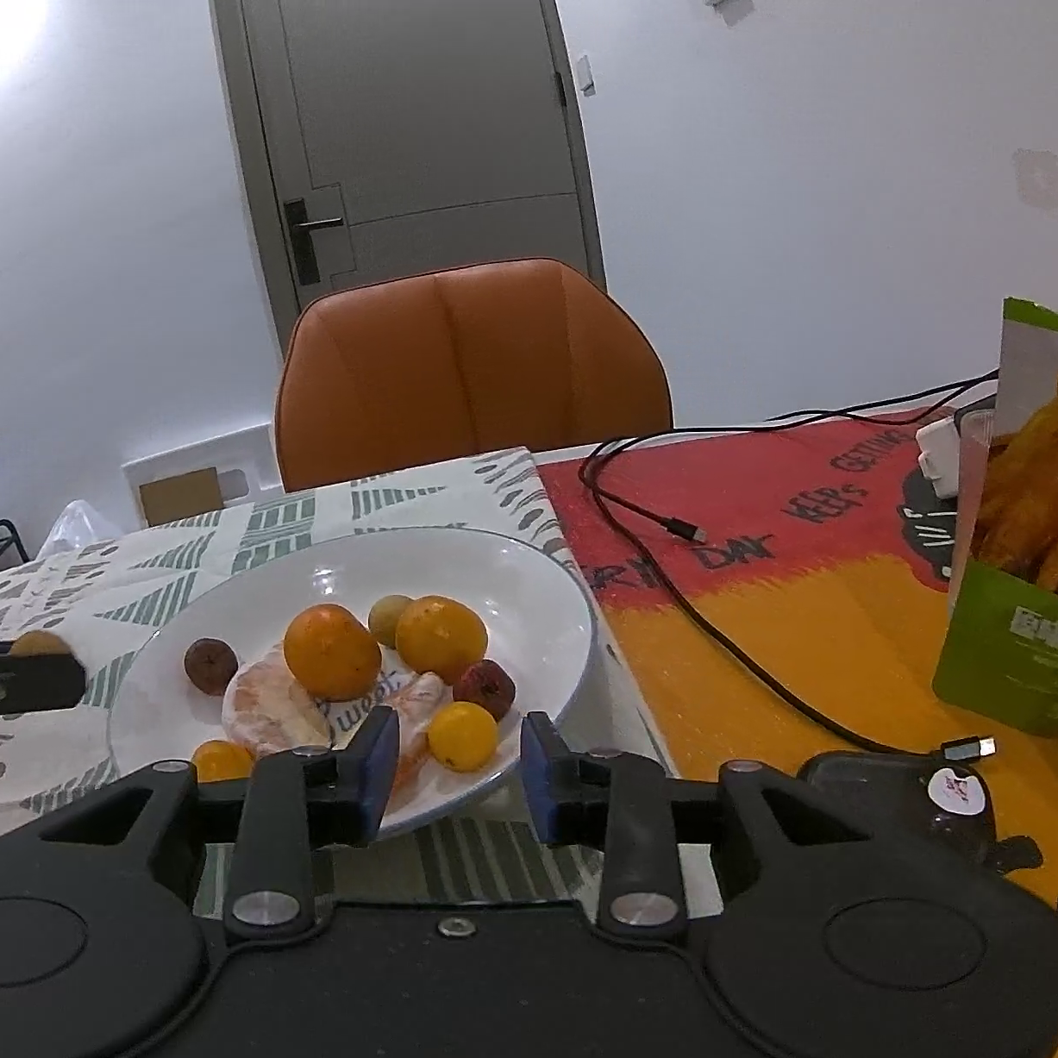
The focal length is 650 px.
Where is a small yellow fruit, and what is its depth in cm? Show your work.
Location: (462, 734)
Edges: (434, 718), (493, 756)
Size in the image = √((493 - 434)² + (756 - 718)²) = 70 px
True size ≈ 2.6 cm
Distance from the camera = focal length × true size / size in the image = 650 × 2.6 / 70 = 24.1 cm
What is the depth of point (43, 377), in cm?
154.1
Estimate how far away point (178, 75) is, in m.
1.222
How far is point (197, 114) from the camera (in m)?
1.288
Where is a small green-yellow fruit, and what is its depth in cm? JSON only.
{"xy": [389, 617], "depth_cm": 29.4}
